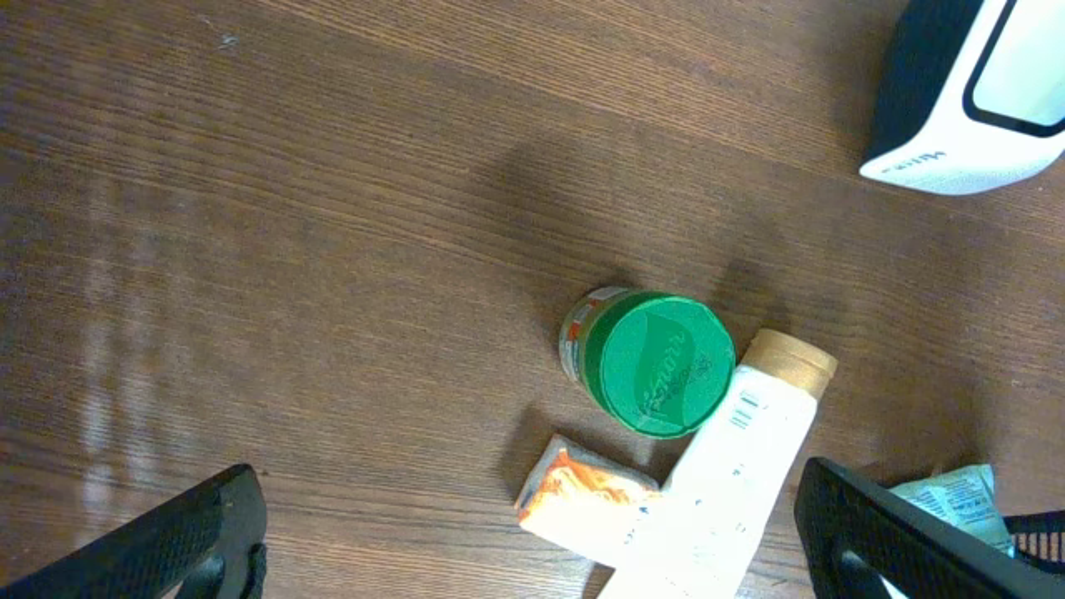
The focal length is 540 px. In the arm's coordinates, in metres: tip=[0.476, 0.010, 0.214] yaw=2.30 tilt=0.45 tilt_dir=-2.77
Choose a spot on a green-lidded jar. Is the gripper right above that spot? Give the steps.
Green-lidded jar: at (644, 341)
Spot straight below the gripper: (466, 345)
Error right in the image ≈ 0.075 m
Error up in the image ≈ 0.010 m
Image right, in the arm's axes = (cos(yaw), sin(yaw)) = (cos(2.30), sin(2.30)) = (-0.666, 0.746)
Image up, in the arm's axes = (-sin(yaw), cos(yaw)) = (-0.746, -0.666)
Move = error right × image right + error up × image up = 0.075 × (-0.666, 0.746) + 0.010 × (-0.746, -0.666) = (-0.057, 0.049) m
New position = tip + move = (0.476, 0.010) + (-0.057, 0.049) = (0.419, 0.059) m
Distance to move = √((-0.057)² + 0.049²) = 0.075 m
Lined up (within 0.02 m)? 0.075 ≥ 0.02, so no
